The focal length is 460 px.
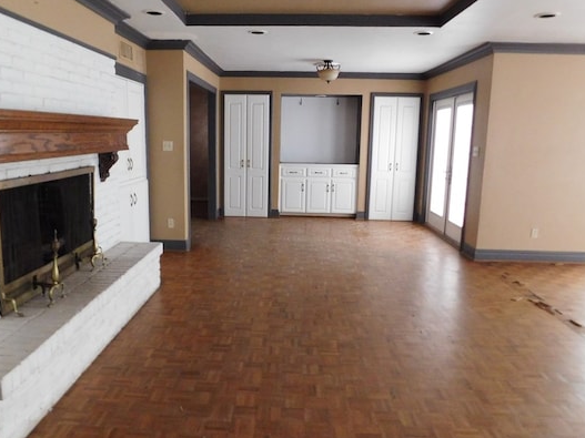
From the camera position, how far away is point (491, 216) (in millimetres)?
5647

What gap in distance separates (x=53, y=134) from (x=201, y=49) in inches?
140

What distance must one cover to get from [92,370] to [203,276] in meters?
1.99

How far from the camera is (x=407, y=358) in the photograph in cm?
315

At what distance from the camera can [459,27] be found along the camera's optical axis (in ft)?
14.7

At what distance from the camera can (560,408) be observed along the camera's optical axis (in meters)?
2.63

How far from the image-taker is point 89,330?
2824 millimetres

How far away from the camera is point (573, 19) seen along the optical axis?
421 centimetres

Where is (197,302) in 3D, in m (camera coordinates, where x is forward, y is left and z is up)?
(4.01, 0.85, -0.74)

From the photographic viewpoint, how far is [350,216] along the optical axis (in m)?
8.40

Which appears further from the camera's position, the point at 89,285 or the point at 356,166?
the point at 356,166

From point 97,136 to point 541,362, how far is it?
3468 mm

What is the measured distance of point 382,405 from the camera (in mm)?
2587

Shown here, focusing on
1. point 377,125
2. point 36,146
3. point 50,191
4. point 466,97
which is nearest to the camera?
point 36,146

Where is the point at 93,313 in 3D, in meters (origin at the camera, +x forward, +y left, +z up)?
(2.86, 1.27, -0.60)

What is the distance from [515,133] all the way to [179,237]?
425cm

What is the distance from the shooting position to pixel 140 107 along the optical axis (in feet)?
17.0

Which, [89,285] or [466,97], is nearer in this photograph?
[89,285]

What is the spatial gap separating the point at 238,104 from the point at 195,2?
3.79m

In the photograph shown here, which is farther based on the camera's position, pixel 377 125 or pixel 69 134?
pixel 377 125

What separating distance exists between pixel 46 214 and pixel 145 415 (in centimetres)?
145

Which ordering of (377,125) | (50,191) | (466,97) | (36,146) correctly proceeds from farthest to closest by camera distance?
(377,125), (466,97), (50,191), (36,146)

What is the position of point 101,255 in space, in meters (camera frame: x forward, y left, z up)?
(3.54, 1.52, -0.29)
